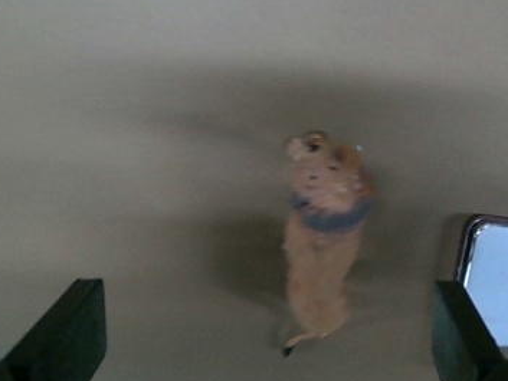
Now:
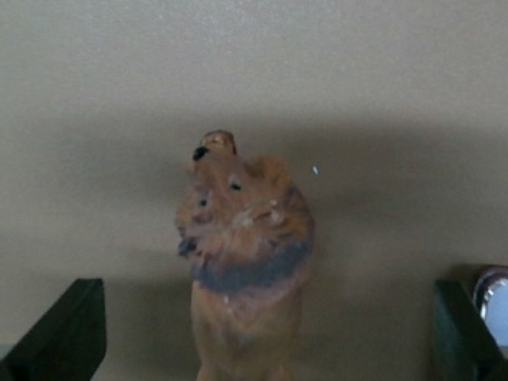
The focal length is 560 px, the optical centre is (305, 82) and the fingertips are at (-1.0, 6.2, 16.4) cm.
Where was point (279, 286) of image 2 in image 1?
[356, 226]
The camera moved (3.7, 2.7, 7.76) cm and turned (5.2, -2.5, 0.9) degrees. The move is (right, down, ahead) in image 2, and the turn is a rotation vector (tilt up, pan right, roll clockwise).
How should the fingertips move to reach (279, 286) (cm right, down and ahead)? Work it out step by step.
In image 1: (356, 226)
Lens distortion: small
With the camera's turn undone = (356, 226) rotated by (-5.2, 2.5, -0.9) degrees = (385, 281)
Shift in x = 385 - 279 = 106 px
Pixels from centre = 385 - 305 = 80 px
Depth = (focal length * move right - pixels from centre * move ahead) / shift = (560 * 3.7 - 80 * 7.76) / 106 = (2072 - 620.8) / 106 = 1451.2 / 106 = 13.7 cm
Right of the camera = (x - centre x) * depth / focal length = (279 - 305) * 13.7 / 560 = -0.6 cm
Down from the camera = (y - centre y) * depth / focal length = (286 - 82) * 13.7 / 560 = 5.0 cm
From the fingertips = (right, down, depth) - fingertips = (-0.6, 5.0, 13.7) - (-1.0, 6.2, 16.4) = (0.4, -1.2, -2.7) cm
If I closed now, would that point be between the fingertips? maybe
